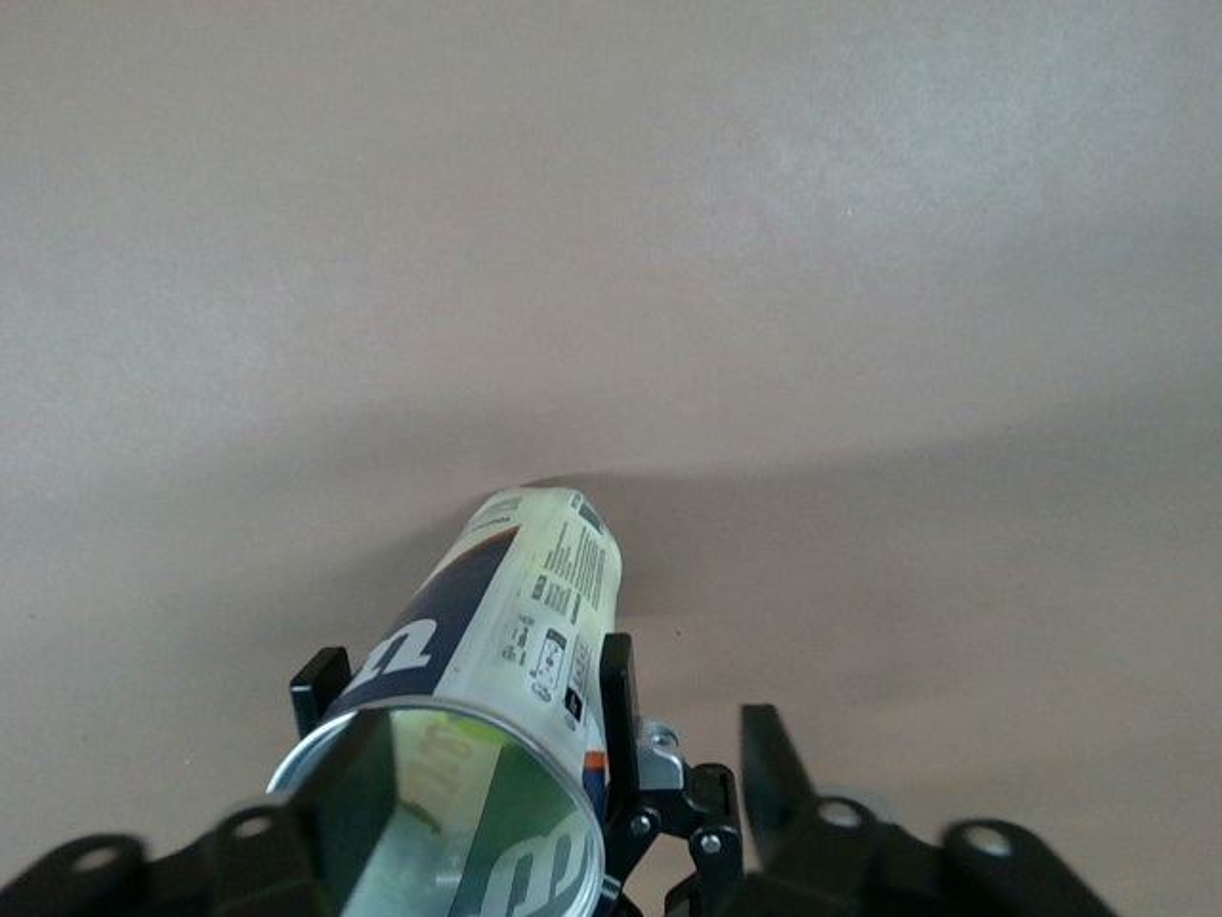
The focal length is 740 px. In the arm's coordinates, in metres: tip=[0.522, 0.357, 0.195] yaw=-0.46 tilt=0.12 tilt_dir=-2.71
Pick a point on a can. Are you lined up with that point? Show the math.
Can: pixel (485, 667)
Where the gripper would land: (570, 715)
Offset right in the picture ≈ -0.020 m
Offset up in the picture ≈ 0.009 m
Picture right, in the arm's axes = (cos(yaw), sin(yaw)) = (cos(-0.46), sin(-0.46)) = (0.896, -0.444)
Picture up, in the arm's axes = (-sin(yaw), cos(yaw)) = (0.444, 0.896)
Move = offset right × picture right + offset up × picture up = -0.020 × (0.896, -0.444) + 0.009 × (0.444, 0.896) = (-0.014, 0.017) m
New position = tip + move = (0.522, 0.357) + (-0.014, 0.017) = (0.508, 0.374) m
Length of the move = √((-0.014)² + 0.017²) = 0.022 m
Lined up (within 0.02 m)? 0.022 ≥ 0.02, so no
